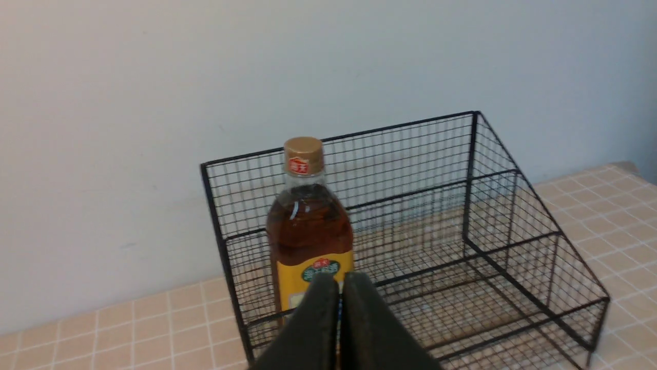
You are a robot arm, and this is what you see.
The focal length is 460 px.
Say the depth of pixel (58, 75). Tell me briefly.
The camera sees pixel (58, 75) at a depth of 19.9 in.

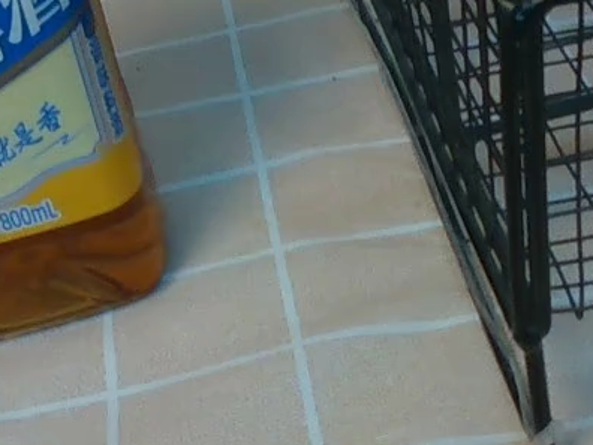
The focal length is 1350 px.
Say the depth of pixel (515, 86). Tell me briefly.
The camera sees pixel (515, 86) at a depth of 10.0 in.

